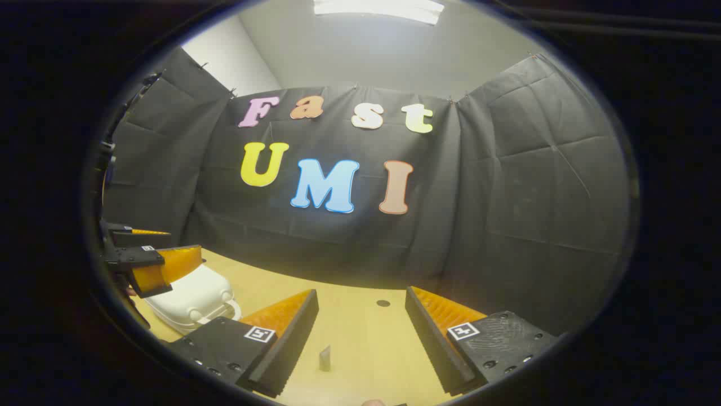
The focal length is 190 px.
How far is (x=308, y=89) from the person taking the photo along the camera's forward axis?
0.684m

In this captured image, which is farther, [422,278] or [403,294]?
[422,278]

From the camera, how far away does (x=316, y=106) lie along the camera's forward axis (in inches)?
27.21

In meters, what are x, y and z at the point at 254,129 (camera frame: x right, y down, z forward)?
(-0.508, -0.425, 0.683)

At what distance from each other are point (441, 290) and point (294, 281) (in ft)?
2.257

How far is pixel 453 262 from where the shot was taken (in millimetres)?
726

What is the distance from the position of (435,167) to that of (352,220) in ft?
1.428

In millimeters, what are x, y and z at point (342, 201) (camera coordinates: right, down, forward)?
(-73, -28, 723)

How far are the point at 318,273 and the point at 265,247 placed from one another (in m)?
0.277

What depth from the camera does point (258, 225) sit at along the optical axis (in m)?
0.714

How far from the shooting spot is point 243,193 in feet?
2.289

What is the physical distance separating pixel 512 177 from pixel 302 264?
95.9 centimetres

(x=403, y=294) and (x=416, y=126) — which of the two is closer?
(x=403, y=294)

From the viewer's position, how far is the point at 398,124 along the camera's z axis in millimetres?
705

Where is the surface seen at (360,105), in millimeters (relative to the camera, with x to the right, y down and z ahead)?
(-1, -517, 693)

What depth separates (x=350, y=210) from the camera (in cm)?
72.6

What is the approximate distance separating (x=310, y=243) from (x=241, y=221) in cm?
35.3

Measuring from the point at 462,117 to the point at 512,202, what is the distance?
1.718 ft

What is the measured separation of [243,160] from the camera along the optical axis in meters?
0.686

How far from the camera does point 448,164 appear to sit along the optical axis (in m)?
0.704
